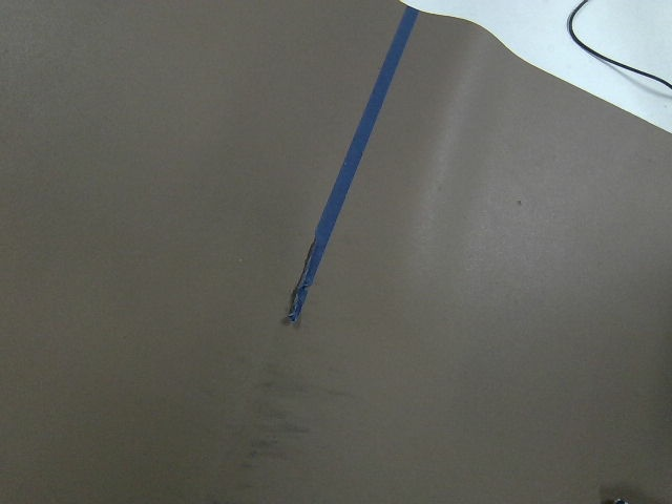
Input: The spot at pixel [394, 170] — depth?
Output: Approximately 0.331 m.
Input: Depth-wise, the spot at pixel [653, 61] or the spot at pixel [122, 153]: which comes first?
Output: The spot at pixel [122, 153].
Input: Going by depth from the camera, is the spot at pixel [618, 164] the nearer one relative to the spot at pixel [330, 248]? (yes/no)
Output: No.
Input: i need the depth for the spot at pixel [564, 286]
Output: Approximately 0.337 m.
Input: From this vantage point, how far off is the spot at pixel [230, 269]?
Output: Approximately 0.293 m.
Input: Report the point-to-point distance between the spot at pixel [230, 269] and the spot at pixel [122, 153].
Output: Approximately 0.097 m.
